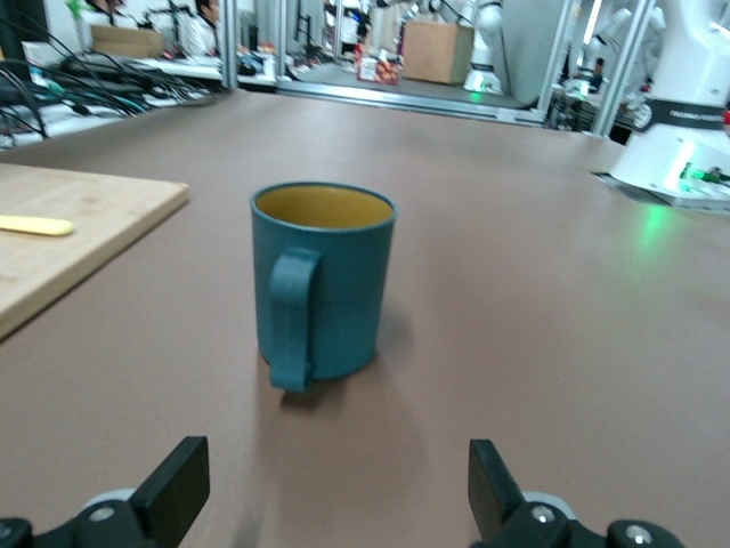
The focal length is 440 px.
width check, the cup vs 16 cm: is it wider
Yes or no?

No.

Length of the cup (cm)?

I'd put the cup at 11.6 cm.

